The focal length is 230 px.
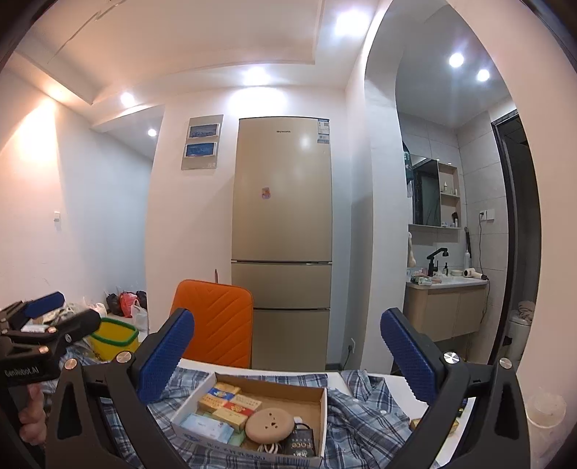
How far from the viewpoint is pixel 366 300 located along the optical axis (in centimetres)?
123.5

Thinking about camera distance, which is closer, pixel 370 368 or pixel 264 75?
pixel 370 368

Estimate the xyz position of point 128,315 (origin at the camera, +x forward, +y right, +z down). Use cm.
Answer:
(217.0, -202.8, 99.4)

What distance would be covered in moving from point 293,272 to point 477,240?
5.565 feet

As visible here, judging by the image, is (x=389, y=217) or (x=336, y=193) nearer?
(x=389, y=217)

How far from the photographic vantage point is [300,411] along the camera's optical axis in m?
0.329

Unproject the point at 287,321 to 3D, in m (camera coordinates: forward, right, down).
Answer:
(1.098, -0.006, 0.447)

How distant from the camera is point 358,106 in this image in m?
1.381

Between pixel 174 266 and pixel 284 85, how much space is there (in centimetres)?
180.7

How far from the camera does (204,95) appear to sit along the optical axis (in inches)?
65.98

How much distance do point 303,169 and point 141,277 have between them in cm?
319.6

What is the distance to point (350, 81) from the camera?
4.900 feet

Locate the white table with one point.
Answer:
[448, 446]

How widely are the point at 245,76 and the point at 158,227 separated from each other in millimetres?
1476

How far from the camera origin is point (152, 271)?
1611mm

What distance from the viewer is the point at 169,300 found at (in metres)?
1.607

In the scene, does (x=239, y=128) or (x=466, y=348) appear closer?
(x=239, y=128)

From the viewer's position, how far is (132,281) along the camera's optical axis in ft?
9.149
